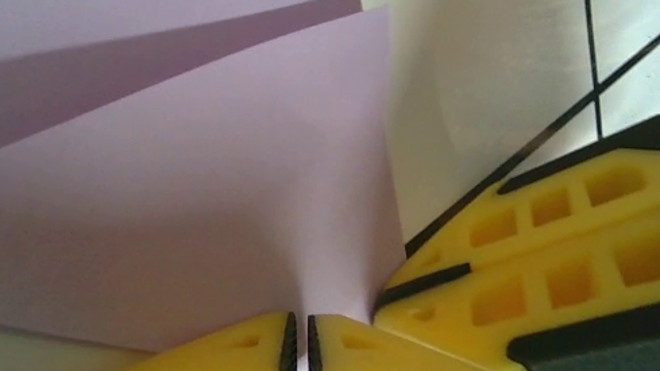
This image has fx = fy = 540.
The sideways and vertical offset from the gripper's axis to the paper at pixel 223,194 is 13 millimeters to the left and 26 millimeters up.
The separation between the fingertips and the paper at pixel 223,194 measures 29 millimeters.
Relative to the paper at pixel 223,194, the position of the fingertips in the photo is lower.
